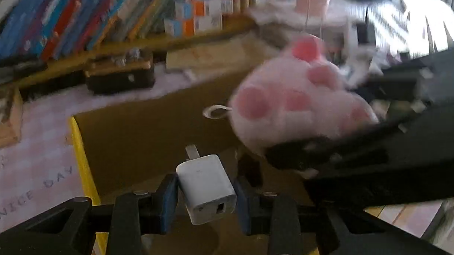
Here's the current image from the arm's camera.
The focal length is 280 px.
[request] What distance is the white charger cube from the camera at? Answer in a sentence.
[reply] That's 0.135 meters.
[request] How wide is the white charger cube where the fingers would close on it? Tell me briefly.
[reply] The white charger cube: about 0.024 meters.
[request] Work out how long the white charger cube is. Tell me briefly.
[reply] About 0.034 meters, I think.
